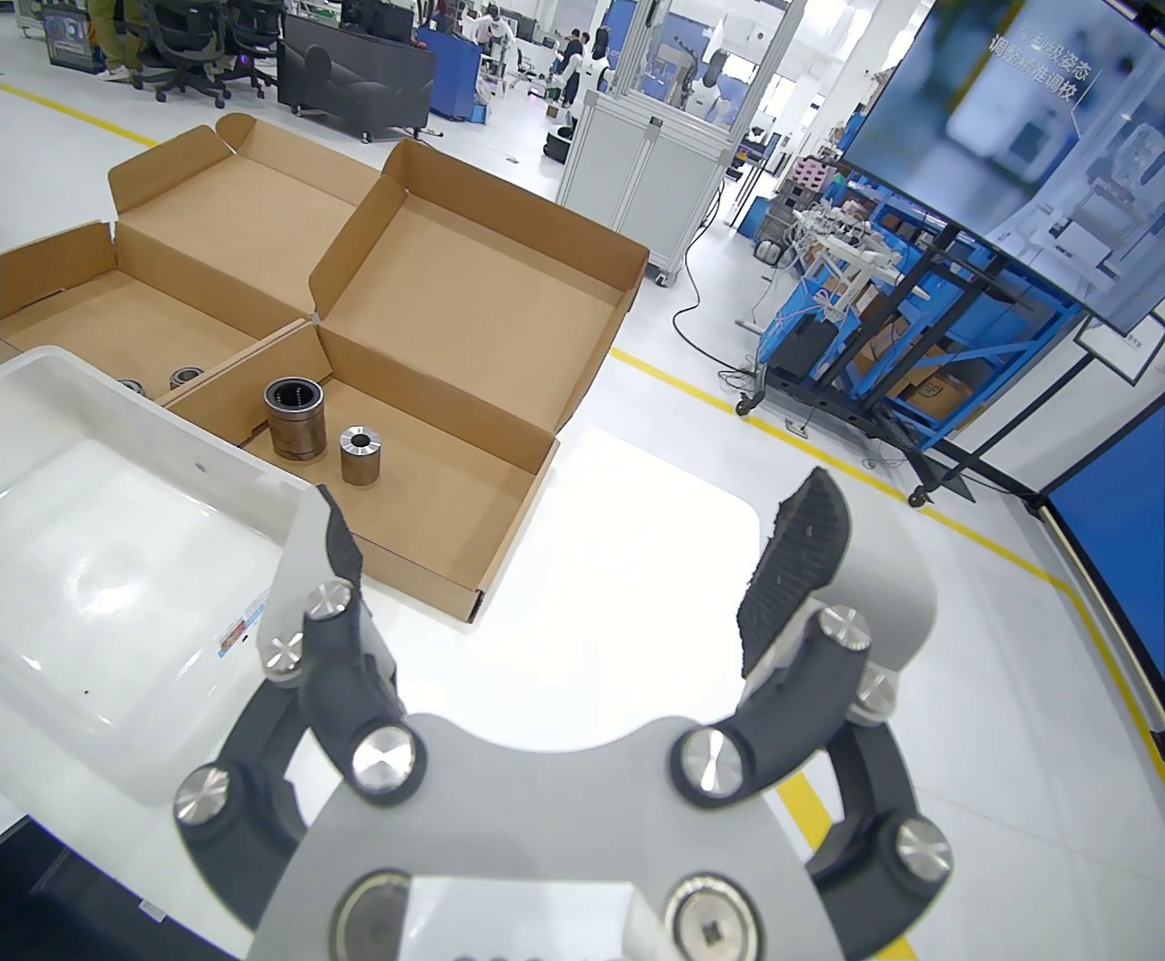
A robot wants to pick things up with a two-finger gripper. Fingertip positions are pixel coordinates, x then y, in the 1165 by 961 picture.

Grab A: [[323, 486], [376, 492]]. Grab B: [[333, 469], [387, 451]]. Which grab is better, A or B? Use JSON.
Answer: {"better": "B", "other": "misses"}

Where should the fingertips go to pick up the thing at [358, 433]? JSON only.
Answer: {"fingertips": [[330, 461], [390, 458]]}

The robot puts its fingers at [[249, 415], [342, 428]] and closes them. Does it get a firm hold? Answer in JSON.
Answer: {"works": true}

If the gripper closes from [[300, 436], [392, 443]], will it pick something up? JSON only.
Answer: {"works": false, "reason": "finger_hits_object"}

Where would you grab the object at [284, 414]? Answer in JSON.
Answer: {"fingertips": [[257, 421], [337, 412]]}

